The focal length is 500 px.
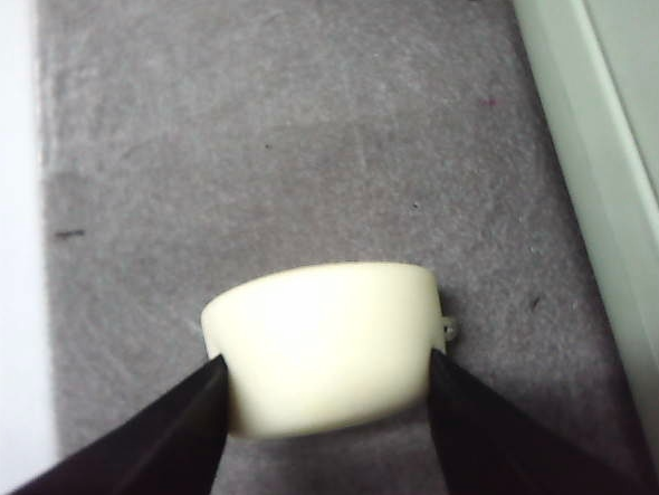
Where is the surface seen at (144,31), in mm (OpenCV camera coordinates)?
(-62, -72, 169)

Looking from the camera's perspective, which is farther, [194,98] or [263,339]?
[194,98]

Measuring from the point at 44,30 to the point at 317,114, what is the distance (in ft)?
0.320

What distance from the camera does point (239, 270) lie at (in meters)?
0.148

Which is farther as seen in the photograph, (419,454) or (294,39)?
(294,39)

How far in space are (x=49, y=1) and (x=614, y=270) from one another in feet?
0.633

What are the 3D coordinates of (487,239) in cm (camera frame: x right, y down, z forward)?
(4.7, -0.2, 15.0)

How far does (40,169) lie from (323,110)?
90mm

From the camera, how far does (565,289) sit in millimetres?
146

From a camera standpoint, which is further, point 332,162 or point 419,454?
point 332,162

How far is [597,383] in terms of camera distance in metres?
0.140

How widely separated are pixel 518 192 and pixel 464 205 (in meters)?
0.017

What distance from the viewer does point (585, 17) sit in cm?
11.2

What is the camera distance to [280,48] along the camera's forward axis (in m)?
0.167

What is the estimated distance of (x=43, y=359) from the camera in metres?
0.142

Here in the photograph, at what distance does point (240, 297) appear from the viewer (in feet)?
0.369

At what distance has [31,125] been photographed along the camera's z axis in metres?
0.161

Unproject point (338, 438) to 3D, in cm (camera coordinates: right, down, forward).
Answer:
(0.3, 5.2, 13.7)

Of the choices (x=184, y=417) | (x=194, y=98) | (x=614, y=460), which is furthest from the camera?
(x=194, y=98)

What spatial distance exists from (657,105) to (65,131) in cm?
16.0

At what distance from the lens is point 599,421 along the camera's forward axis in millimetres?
138

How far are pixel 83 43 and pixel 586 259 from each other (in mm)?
174

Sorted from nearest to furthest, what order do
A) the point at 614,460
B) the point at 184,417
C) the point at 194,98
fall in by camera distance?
the point at 184,417 < the point at 614,460 < the point at 194,98
